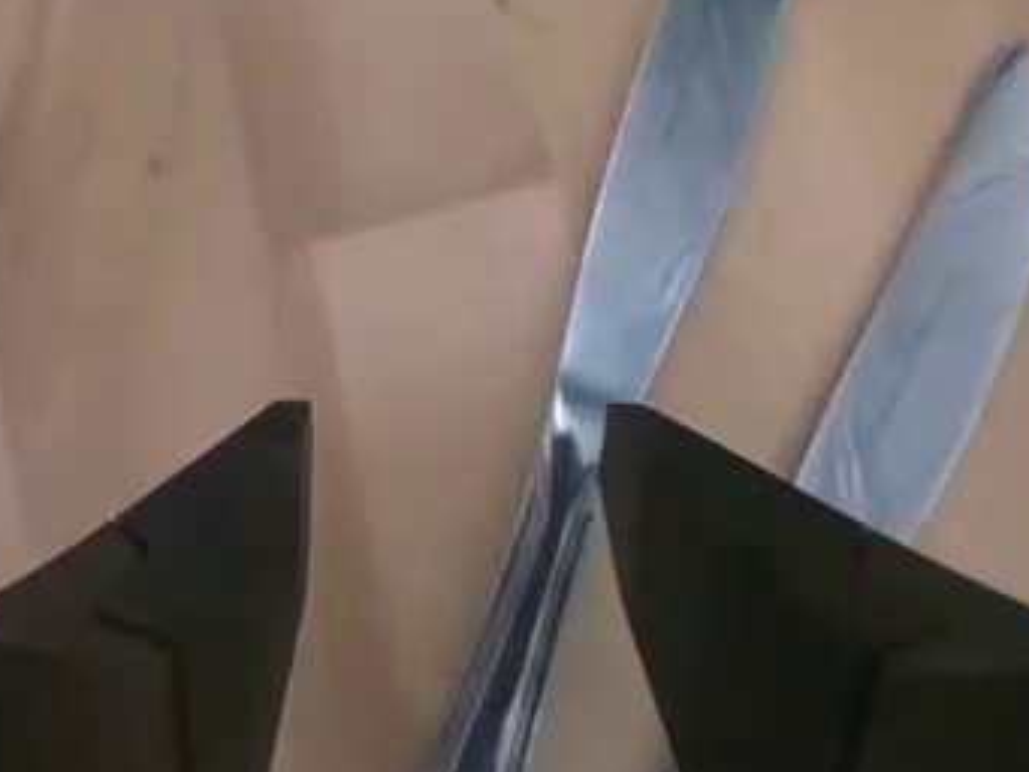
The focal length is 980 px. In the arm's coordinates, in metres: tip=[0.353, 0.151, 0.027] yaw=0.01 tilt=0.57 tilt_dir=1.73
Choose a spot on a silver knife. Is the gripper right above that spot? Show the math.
Silver knife: pixel (674, 164)
Going straight down, the gripper lands at: (475, 449)
Error right in the picture ≈ 0.032 m
Error up in the picture ≈ 0.044 m
Picture right, in the arm's axes = (cos(yaw), sin(yaw)) = (cos(0.01), sin(0.01)) = (1.000, 0.010)
Picture up, in the arm's axes = (-sin(yaw), cos(yaw)) = (-0.010, 1.000)
Move = error right × picture right + error up × picture up = 0.032 × (1.000, 0.010) + 0.044 × (-0.010, 1.000) = (0.032, 0.044) m
New position = tip + move = (0.353, 0.151) + (0.032, 0.044) = (0.385, 0.195) m
Length of the move = √(0.032² + 0.044²) = 0.054 m
Lined up (within 0.02 m)? 0.054 ≥ 0.02, so no
